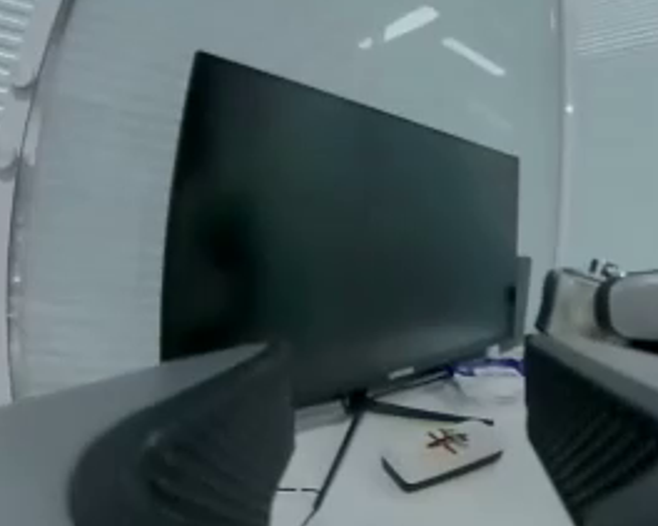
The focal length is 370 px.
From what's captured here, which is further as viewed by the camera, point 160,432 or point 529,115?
point 529,115

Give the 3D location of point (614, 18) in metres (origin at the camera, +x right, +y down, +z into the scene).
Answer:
(0.861, -0.707, 0.766)

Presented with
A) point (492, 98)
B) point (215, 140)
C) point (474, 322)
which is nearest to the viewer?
point (215, 140)

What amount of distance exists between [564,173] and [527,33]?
1.470 ft

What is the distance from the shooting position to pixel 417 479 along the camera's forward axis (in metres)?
0.434

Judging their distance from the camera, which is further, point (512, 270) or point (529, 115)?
point (529, 115)

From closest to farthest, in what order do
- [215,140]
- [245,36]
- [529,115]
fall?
[215,140] → [245,36] → [529,115]

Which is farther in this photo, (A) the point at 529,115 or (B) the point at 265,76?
(A) the point at 529,115

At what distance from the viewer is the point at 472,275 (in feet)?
1.987

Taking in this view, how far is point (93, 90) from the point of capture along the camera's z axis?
1.352ft

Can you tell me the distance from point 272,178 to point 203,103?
0.103 metres

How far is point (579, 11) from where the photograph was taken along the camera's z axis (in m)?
0.854

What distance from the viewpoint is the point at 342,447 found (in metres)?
0.502

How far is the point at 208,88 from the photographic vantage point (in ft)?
1.100

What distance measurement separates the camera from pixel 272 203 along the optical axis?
394mm

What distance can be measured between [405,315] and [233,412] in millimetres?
467

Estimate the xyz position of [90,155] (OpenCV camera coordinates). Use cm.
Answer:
(-30.0, -11.7, 42.9)

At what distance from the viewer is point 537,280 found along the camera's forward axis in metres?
0.993

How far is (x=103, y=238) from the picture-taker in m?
0.459

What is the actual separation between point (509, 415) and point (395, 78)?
0.639 meters

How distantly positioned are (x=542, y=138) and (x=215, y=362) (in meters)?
1.106

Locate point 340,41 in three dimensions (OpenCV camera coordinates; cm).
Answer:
(0.9, -37.0, 56.0)

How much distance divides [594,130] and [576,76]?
19.6 centimetres
